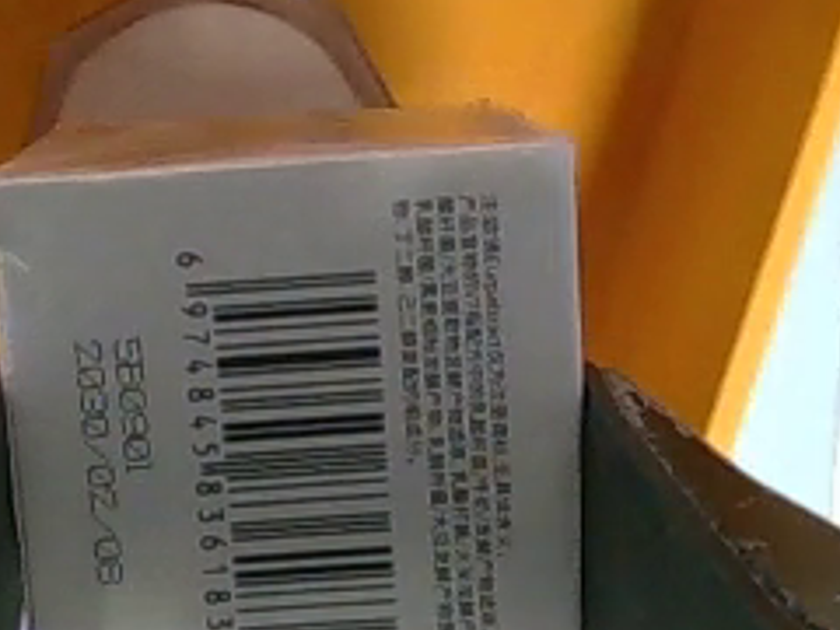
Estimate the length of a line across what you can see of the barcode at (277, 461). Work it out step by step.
Actual size ≈ 1.7 cm
Edges: (203, 467), (385, 453)
Apparent size = √((385 − 203)² + (467 − 453)²) = 183 px
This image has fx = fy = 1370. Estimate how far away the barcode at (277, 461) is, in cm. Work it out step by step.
Distance from the camera = focal length × actual size / apparent size = 1370 × 1.7 / 183 = 12.7 cm
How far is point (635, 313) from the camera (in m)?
0.251
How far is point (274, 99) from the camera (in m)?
0.235
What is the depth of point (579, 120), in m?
0.269
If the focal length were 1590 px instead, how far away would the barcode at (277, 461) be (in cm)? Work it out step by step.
Distance from the camera = focal length × actual size / apparent size = 1590 × 1.7 / 183 = 14.8 cm
